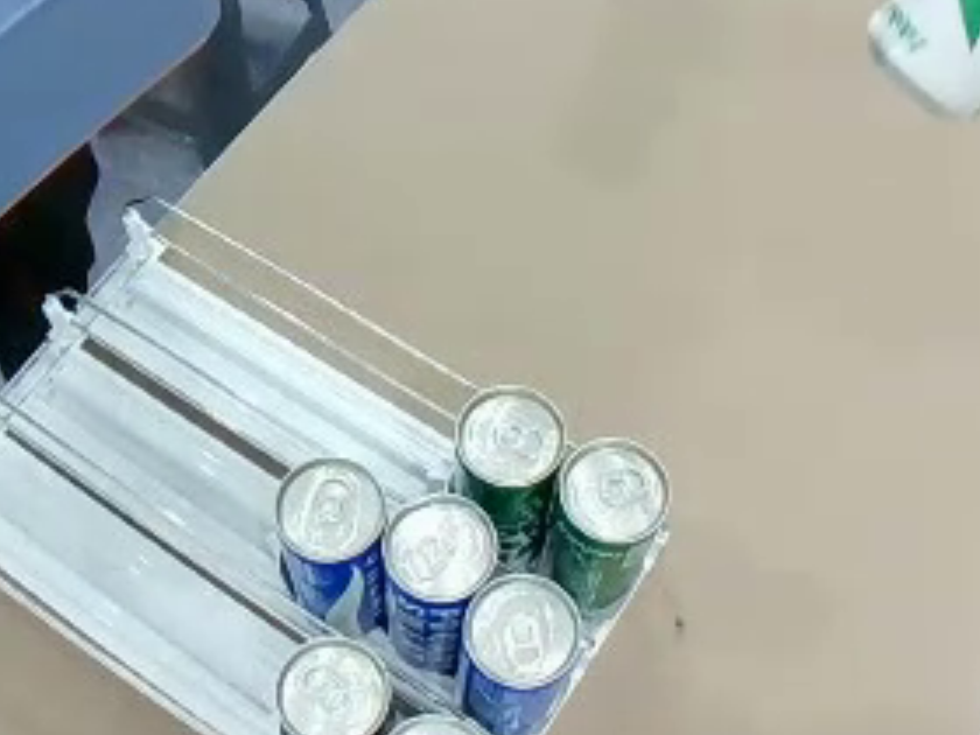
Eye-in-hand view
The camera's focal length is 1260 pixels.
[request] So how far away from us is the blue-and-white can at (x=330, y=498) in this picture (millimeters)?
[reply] 568
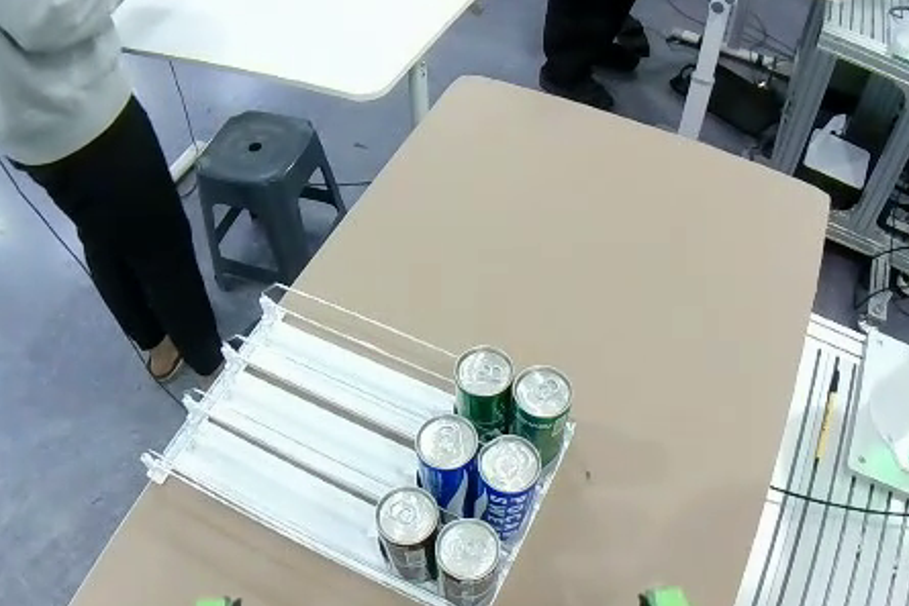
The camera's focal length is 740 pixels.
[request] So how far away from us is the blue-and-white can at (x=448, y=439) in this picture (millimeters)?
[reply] 603
